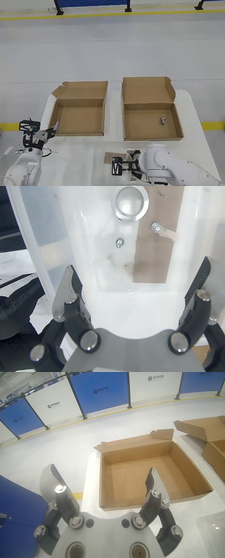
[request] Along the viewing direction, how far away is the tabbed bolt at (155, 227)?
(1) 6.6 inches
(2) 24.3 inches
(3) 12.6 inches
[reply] 1
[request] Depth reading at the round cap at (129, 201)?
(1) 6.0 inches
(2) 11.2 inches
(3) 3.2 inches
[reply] 1
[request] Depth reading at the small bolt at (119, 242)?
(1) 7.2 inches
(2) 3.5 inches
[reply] 1
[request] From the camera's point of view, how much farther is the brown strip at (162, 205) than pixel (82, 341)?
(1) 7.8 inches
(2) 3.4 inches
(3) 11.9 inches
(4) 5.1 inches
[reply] 2
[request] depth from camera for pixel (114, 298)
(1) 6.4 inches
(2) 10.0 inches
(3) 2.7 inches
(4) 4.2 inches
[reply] 2
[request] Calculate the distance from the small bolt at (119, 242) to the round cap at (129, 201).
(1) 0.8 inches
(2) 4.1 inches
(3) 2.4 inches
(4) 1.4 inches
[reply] 3
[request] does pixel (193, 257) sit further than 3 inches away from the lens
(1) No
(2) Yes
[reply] 2
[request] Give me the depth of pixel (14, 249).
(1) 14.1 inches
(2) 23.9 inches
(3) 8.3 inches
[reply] 2
